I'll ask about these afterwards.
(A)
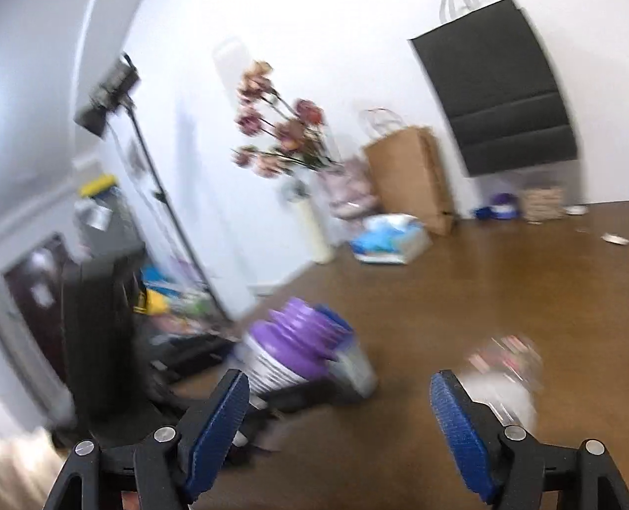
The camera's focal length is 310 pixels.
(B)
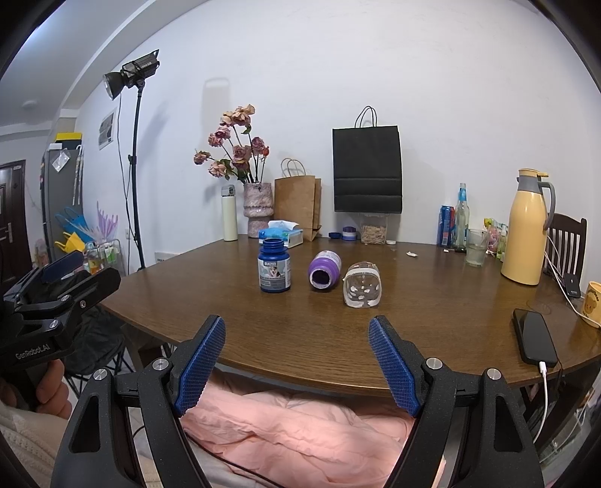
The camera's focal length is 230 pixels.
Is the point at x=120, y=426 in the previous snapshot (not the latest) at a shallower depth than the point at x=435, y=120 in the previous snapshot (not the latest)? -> yes
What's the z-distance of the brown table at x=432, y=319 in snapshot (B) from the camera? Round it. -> 32 centimeters
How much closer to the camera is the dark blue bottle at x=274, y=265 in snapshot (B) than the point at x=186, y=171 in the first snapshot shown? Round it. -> 111 centimeters
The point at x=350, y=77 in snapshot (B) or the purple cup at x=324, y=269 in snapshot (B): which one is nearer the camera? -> the purple cup at x=324, y=269 in snapshot (B)
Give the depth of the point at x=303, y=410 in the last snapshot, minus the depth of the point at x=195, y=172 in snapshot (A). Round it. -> -123 centimeters
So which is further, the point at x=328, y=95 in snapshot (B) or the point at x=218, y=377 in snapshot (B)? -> the point at x=328, y=95 in snapshot (B)
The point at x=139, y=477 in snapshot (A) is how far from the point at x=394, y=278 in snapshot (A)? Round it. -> 54 centimeters
